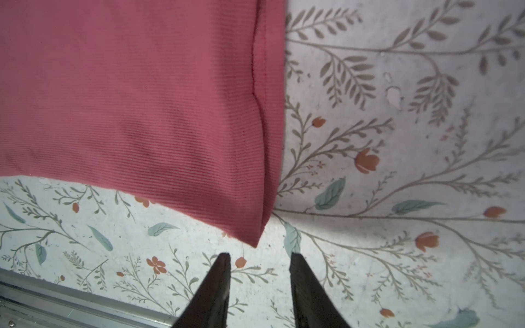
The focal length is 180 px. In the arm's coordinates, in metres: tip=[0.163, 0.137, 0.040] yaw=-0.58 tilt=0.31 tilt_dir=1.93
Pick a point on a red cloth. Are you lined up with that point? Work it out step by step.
Red cloth: at (143, 89)
Spot straight below the gripper: (270, 226)
Offset right in the image ≈ -0.071 m
Offset up in the image ≈ 0.080 m
Image right, in the arm's axes = (cos(yaw), sin(yaw)) = (cos(-0.58), sin(-0.58)) = (0.836, -0.548)
Image up, in the arm's axes = (-sin(yaw), cos(yaw)) = (0.548, 0.836)
Move = offset right × image right + offset up × image up = -0.071 × (0.836, -0.548) + 0.080 × (0.548, 0.836) = (-0.016, 0.106) m
Goal = tip + move = (0.163, 0.137) + (-0.016, 0.106) = (0.147, 0.243) m
Distance to move = √((-0.016)² + 0.106²) = 0.107 m
Lined up (within 0.02 m)? 0.107 ≥ 0.02, so no
